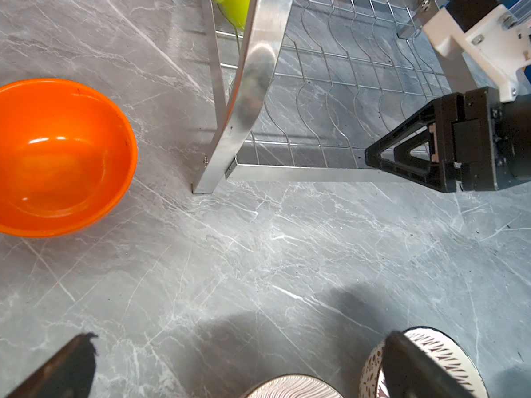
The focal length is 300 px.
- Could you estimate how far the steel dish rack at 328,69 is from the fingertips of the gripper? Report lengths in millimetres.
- 394 mm
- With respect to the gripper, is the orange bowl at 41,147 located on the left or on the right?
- Left
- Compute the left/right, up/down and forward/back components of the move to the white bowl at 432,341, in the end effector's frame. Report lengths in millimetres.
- 160 mm to the right / 138 mm down / 103 mm forward
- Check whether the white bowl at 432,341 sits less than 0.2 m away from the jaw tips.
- No
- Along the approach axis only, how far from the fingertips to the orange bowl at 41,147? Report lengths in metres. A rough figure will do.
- 0.15 m
